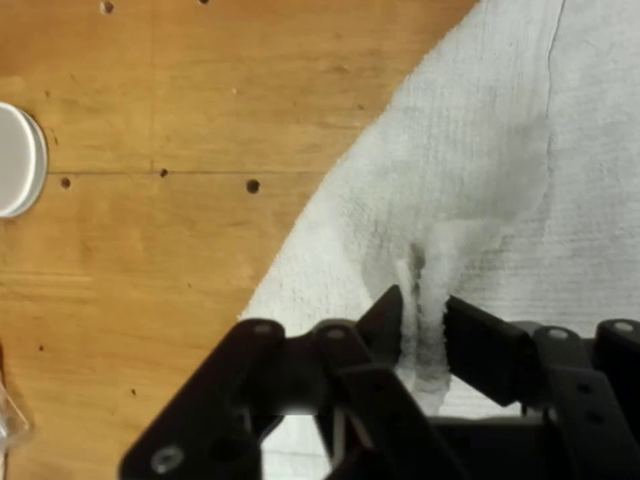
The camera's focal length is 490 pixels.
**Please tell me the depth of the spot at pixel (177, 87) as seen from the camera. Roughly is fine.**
0.34 metres

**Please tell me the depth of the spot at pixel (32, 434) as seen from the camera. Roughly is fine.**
0.39 metres

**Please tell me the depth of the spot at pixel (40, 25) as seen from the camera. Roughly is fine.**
0.37 metres

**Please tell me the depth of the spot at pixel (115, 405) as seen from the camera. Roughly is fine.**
0.37 metres

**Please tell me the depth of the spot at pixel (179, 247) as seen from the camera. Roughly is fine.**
0.34 metres

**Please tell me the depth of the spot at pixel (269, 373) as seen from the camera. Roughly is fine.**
0.11 metres

